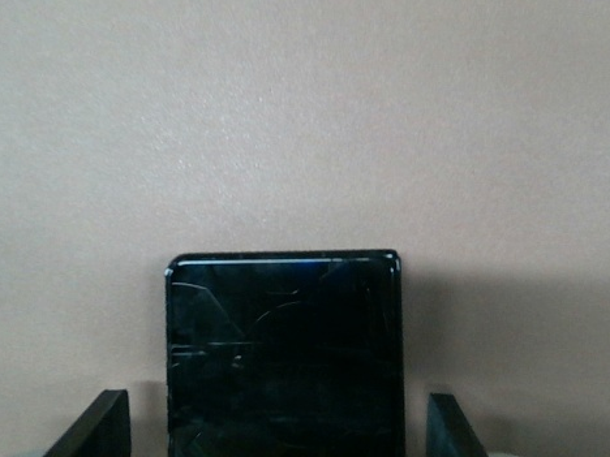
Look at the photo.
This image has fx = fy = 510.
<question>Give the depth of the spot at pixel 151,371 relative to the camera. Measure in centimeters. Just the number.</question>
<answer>16.0</answer>
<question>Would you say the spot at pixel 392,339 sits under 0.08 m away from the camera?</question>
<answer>Nope</answer>
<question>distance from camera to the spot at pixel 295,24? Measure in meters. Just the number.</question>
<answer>0.157</answer>
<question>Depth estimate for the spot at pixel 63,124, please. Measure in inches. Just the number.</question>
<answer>6.3</answer>
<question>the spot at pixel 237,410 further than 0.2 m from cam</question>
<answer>Nope</answer>
